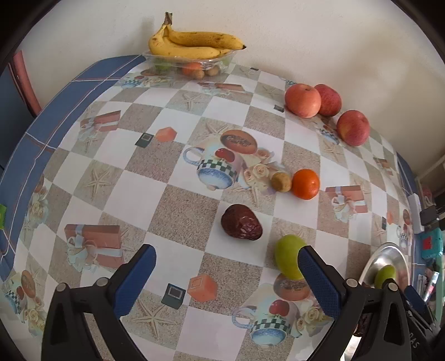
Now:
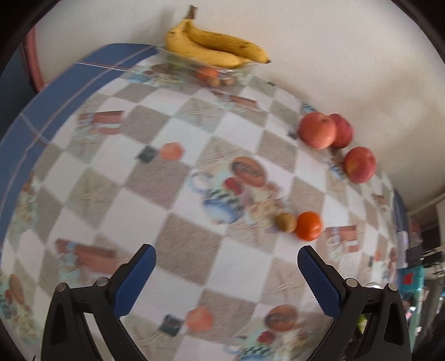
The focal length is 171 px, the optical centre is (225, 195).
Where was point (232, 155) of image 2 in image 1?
[221, 130]
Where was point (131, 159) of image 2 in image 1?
[130, 146]
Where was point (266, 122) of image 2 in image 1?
[252, 100]
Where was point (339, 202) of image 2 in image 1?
[337, 163]
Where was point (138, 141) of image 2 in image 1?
[135, 132]
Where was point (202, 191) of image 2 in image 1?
[195, 162]
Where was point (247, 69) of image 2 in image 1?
[226, 58]
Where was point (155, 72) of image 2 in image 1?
[145, 76]
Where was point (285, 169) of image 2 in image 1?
[274, 136]
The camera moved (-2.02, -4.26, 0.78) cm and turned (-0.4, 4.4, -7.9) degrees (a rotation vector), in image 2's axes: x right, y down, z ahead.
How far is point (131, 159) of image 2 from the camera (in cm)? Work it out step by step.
Match in image 1: (130, 146)
Lens distortion: too large to triangulate
Depth by eye ≈ 18.4 cm
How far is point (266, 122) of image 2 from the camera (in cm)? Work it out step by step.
Match in image 1: (252, 100)
Lens distortion: too large to triangulate
Depth by eye ≈ 26.9 cm
